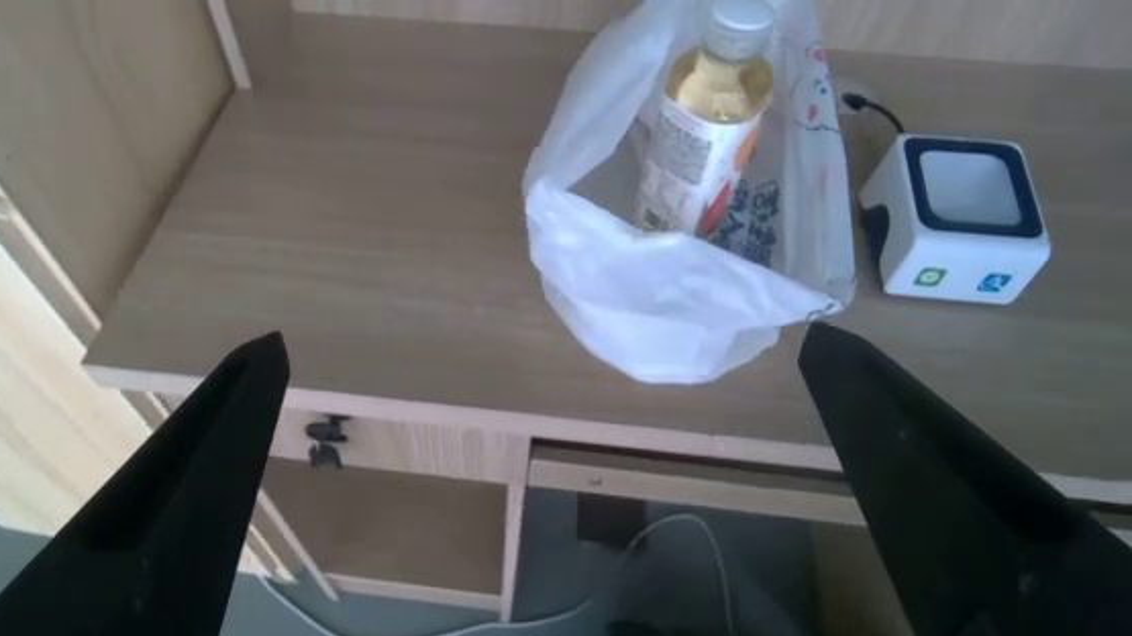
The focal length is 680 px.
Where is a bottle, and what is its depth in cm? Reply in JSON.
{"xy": [716, 94], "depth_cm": 41.8}
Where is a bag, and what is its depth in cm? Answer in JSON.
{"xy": [676, 304], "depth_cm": 39.4}
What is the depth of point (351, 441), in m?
0.535
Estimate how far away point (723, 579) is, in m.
1.093
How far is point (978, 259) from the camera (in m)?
0.469
